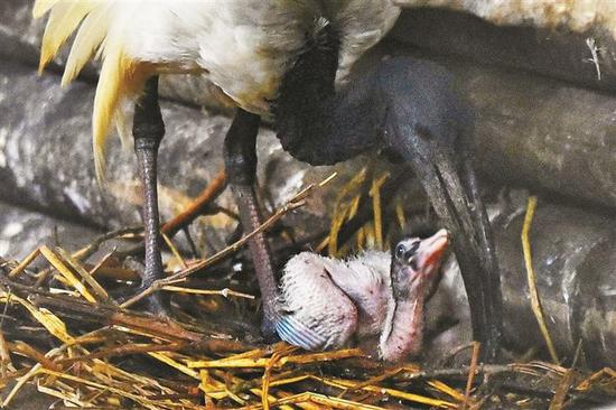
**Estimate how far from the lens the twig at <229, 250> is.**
It's roughly 1053 millimetres from the lens.

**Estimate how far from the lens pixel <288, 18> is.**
It's roughly 1005 millimetres from the lens.

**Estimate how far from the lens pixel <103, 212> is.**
It's roughly 1218 millimetres from the lens.

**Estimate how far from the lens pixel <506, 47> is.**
It's roughly 911 millimetres from the lens.

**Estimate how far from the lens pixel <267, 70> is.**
It's roughly 1039 millimetres from the lens.

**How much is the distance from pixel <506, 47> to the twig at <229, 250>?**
That's roughly 243 millimetres.

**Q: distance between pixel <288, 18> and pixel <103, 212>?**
The distance is about 281 millimetres.

